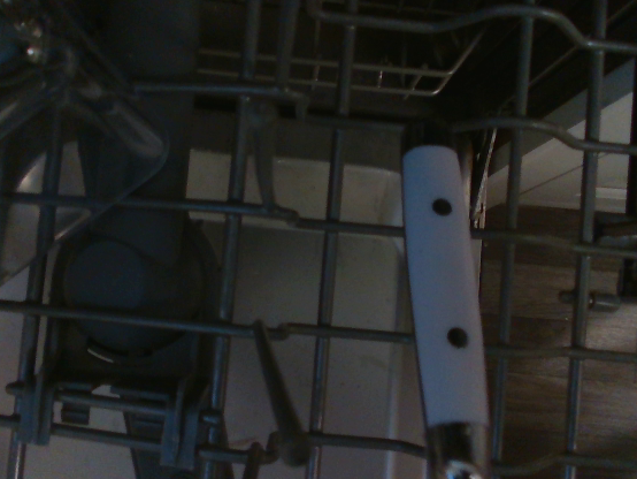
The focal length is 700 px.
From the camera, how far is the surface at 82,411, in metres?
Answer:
I'd estimate 0.191 m.
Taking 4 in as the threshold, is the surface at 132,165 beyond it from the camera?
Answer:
yep
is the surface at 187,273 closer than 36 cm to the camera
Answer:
yep
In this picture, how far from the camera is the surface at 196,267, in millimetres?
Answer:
207 mm from the camera.
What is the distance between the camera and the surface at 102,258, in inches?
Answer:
Depth: 7.4 in.
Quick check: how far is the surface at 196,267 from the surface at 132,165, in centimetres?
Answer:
Looks like 3.8 cm.
